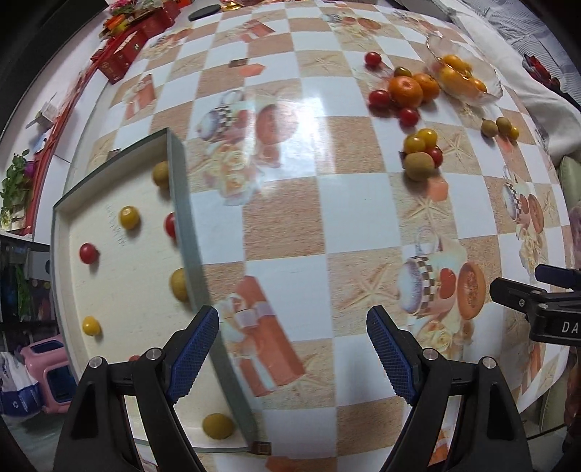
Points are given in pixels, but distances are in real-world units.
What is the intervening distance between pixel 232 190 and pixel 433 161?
18.3 cm

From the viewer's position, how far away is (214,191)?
0.187m

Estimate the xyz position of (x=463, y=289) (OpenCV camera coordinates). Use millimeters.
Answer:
(156, 38, 158)

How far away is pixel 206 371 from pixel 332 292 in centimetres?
12.8

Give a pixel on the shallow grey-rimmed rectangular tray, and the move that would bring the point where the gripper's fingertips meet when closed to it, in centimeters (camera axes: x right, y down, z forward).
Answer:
(182, 203), offset (-9.1, -7.1, 3.6)

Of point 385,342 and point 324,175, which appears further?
point 324,175

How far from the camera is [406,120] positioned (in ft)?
0.570

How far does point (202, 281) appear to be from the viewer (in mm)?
167

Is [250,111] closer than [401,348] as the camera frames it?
No

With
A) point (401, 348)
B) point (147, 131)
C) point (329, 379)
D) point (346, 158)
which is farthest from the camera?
point (147, 131)

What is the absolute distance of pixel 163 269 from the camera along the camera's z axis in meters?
0.175

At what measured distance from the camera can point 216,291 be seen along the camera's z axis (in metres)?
0.175

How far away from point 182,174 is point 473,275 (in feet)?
0.939

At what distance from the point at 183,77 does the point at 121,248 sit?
0.244 metres

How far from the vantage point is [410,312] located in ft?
0.527

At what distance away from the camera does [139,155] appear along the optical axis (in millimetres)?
178

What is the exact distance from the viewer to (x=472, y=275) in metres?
0.159

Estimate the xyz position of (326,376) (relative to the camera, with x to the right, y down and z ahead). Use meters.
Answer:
(0.027, 0.104, 0.159)
